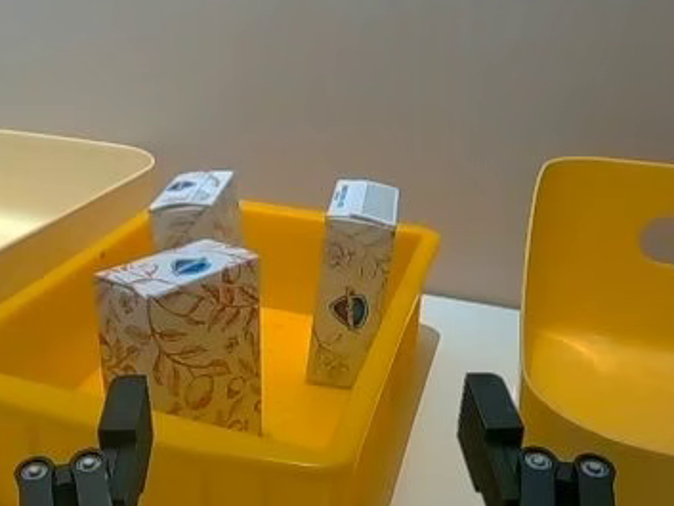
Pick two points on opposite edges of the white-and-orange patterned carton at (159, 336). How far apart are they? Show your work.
Actual span ≈ 6.8 cm
Edge pixels: (100, 338), (259, 335)
Span in pixels = √((259 - 100)² + (338 - 335)²) = 159 px
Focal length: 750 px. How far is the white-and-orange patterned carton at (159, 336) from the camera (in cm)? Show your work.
Distance = focal length × actual span / span in pixels = 750 × 6.8 / 159 = 32.1 cm
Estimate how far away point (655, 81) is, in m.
0.44
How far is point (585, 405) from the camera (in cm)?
41.5
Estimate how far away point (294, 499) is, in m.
0.26
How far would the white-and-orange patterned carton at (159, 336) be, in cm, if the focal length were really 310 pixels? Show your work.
Distance = focal length × actual span / span in pixels = 310 × 6.8 / 159 = 13.3 cm
